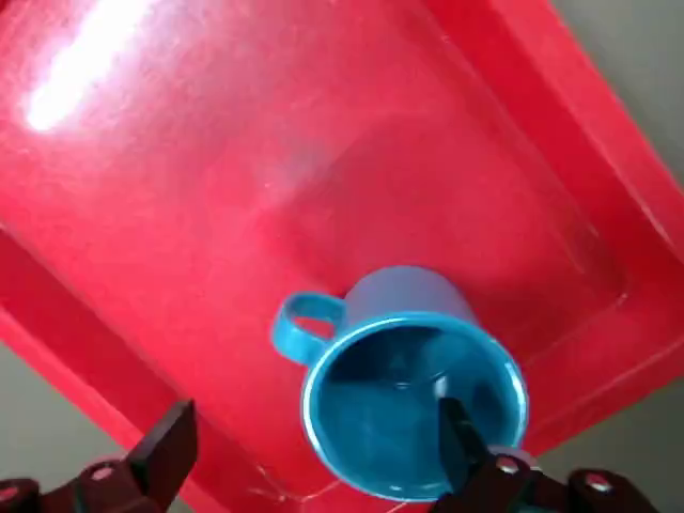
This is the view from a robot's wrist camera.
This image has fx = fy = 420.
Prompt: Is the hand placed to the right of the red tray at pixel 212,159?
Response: yes

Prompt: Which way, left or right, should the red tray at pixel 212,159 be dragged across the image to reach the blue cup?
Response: right

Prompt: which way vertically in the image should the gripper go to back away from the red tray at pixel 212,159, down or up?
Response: down

